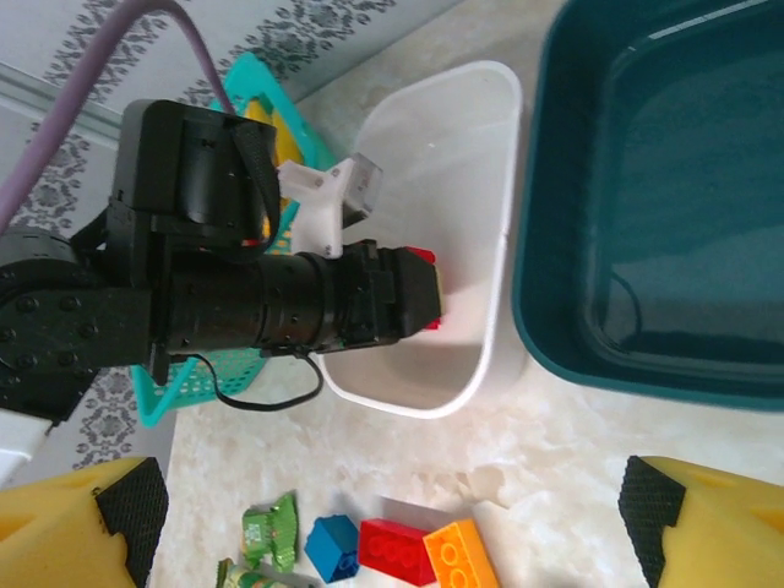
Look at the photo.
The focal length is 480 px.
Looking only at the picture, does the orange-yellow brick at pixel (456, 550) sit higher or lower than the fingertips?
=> Lower
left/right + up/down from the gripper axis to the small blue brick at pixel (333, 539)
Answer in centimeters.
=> Left by 4.7 cm, down by 26.7 cm
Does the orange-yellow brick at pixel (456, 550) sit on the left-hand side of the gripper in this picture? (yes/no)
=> No
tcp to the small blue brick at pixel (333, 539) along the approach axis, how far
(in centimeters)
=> Approx. 19.3 cm
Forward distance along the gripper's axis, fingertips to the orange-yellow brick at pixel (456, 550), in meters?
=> Approx. 0.143 m
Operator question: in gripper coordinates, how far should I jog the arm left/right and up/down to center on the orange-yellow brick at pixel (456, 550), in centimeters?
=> Right by 4.2 cm, down by 21.4 cm
